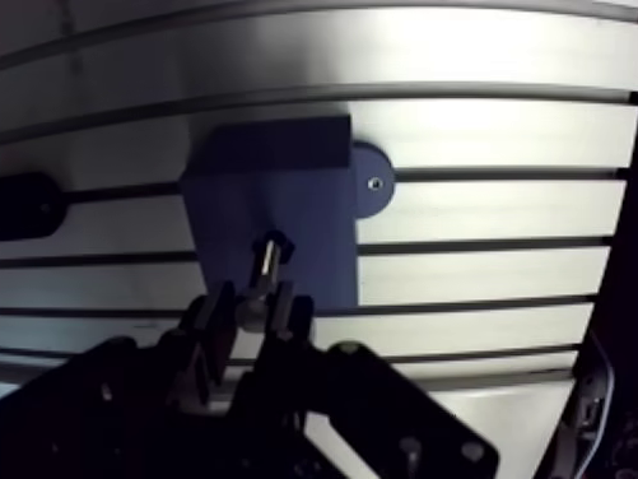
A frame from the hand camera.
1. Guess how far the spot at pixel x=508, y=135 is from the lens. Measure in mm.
256
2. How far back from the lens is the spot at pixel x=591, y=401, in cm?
35.5
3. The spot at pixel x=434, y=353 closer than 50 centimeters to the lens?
Yes
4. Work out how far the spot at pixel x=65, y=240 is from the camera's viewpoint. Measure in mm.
315
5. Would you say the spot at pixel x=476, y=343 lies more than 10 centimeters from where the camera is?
Yes
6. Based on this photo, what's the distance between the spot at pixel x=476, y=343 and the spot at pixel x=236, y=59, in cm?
25.4
